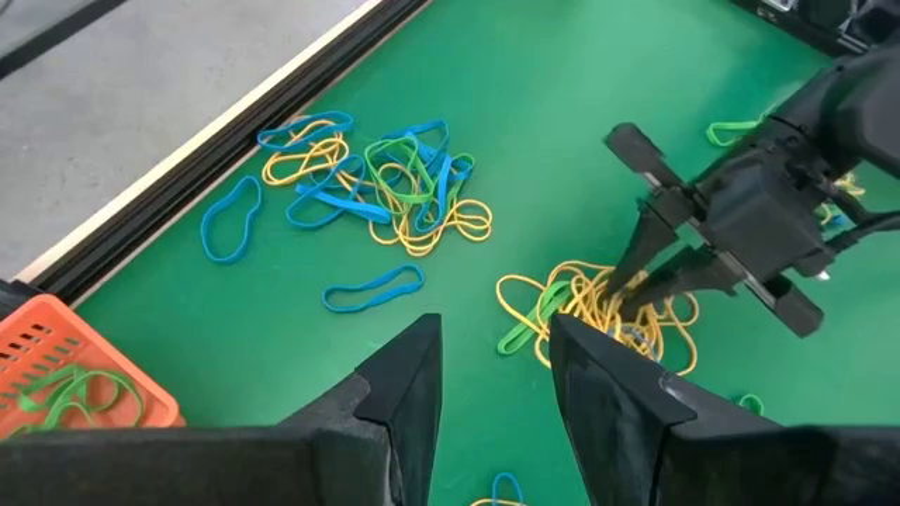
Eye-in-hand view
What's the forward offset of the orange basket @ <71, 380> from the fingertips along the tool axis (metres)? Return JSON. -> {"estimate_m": 0.147}
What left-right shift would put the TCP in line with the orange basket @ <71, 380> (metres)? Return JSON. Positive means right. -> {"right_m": -0.256}
